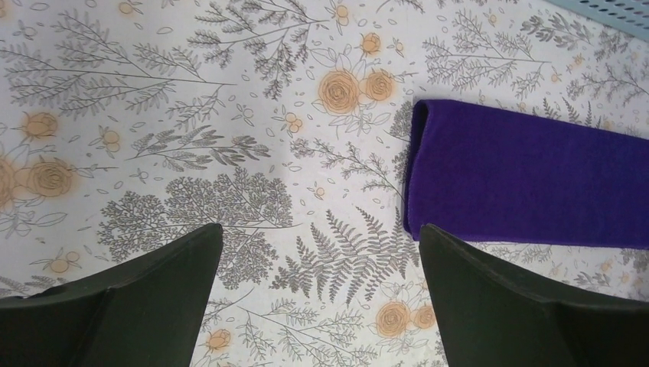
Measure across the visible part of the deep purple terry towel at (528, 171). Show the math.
Actual span ≈ 14.5 cm
Opposite edges: (526, 242), (531, 116)
Span in the image = √((531 − 526)² + (242 − 116)²) = 126 px
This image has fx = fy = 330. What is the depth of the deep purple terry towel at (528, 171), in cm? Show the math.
Distance = focal length × actual span / span in the image = 330 × 14.5 / 126 = 38.0 cm
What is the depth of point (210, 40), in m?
0.267
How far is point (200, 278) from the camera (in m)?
0.123
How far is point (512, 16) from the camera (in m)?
0.354
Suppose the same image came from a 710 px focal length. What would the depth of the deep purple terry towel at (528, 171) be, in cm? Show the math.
Distance = focal length × actual span / span in the image = 710 × 14.5 / 126 = 81.7 cm
